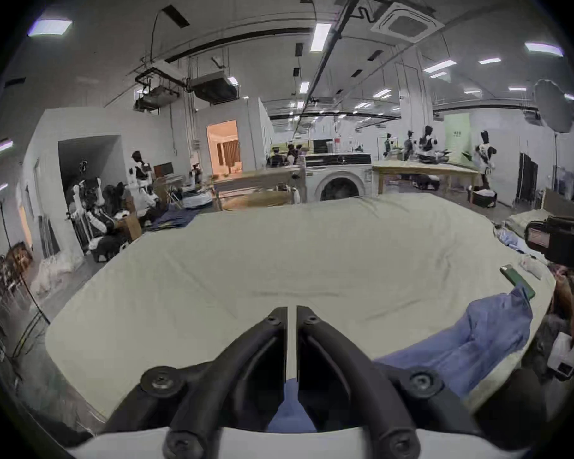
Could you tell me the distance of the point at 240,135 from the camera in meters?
5.548

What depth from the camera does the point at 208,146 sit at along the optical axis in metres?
5.606

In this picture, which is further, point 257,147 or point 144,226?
point 257,147

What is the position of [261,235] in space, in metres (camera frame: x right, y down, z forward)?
(-0.098, 0.022, 0.696)

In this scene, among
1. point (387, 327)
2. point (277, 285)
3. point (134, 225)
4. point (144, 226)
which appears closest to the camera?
point (387, 327)

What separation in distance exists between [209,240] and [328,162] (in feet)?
3.588

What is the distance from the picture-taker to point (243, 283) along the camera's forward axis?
0.432 metres

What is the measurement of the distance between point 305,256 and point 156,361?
0.460 m

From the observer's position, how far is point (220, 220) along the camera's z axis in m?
0.933

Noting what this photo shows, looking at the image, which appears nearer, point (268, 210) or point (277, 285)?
point (277, 285)

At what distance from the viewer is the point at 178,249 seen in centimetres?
63.1

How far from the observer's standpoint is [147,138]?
149.71 inches

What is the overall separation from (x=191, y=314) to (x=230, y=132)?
6.931 metres

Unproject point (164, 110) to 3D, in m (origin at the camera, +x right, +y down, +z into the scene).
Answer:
(-4.144, -4.014, 4.246)

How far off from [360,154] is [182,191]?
351.9 centimetres

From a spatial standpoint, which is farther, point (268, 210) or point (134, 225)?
point (134, 225)

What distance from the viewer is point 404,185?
396.8 cm

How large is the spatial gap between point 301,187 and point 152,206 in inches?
122.94

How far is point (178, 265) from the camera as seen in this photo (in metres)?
0.529

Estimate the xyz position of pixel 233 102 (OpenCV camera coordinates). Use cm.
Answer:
(-186.6, -441.2, 505.9)

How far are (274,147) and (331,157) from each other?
1646mm

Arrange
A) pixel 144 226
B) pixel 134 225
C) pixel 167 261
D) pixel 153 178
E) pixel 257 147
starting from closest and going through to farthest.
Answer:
1. pixel 167 261
2. pixel 134 225
3. pixel 144 226
4. pixel 153 178
5. pixel 257 147

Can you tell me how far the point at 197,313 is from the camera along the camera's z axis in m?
0.342
